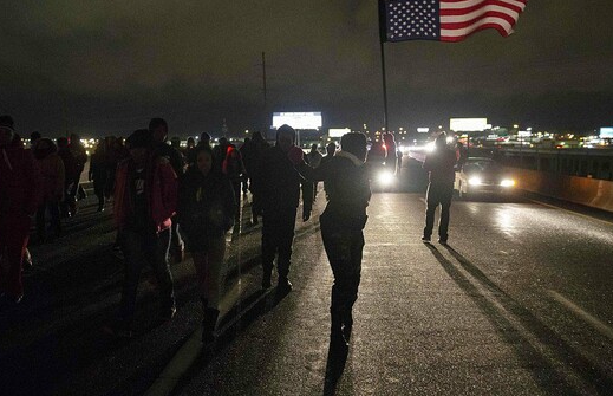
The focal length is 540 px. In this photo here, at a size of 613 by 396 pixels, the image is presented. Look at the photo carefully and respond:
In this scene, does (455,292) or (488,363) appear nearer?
(488,363)

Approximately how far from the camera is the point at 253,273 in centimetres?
749

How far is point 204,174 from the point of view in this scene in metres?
5.00

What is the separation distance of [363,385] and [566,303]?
10.9 feet

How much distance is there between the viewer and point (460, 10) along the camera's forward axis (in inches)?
471

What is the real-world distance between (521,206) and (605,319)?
452 inches

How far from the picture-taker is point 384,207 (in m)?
15.7

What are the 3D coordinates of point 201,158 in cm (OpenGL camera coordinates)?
(-96, 36, -492)

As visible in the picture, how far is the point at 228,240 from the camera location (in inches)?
402

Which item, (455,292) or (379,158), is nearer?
(379,158)

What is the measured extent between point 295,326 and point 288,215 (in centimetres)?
170

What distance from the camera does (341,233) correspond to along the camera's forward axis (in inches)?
184

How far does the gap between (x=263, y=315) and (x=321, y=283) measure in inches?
59.8

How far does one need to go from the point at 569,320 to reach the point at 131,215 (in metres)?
4.38

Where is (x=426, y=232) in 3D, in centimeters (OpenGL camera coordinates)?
(225, -64, -1013)

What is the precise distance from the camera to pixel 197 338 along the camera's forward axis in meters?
4.88

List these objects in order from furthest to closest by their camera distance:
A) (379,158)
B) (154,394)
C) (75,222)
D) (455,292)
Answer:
(75,222), (455,292), (379,158), (154,394)

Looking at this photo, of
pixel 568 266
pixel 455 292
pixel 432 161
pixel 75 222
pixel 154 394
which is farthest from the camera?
pixel 75 222

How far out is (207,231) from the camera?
4.93m

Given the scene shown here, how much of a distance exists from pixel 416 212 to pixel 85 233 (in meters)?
8.38

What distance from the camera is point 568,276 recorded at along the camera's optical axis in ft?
24.3

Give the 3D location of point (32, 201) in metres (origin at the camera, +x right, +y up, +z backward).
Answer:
(-3.08, -0.04, -6.02)

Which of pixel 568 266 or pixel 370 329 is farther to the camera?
pixel 568 266
